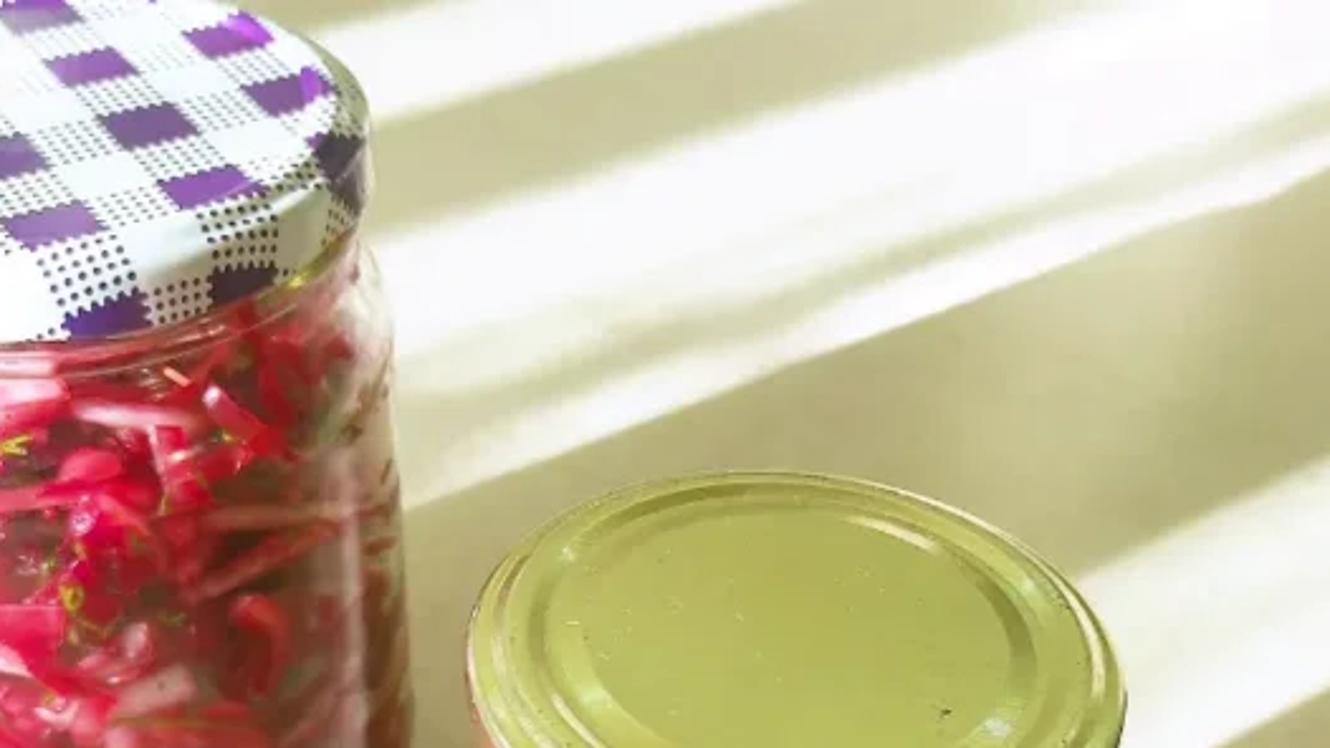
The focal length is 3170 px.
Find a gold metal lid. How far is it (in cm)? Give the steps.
Location: (792, 701)
Edges: (471, 658), (1118, 736)
Size in pixels = √((1118 − 471)² + (736 − 658)²) = 652 px
True size ≈ 6.9 cm
Depth = focal length × true size / size in pixels = 3170 × 6.9 / 652 = 33.5 cm
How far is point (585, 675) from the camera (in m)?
0.340
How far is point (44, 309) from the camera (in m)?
0.355
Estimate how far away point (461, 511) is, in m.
0.502
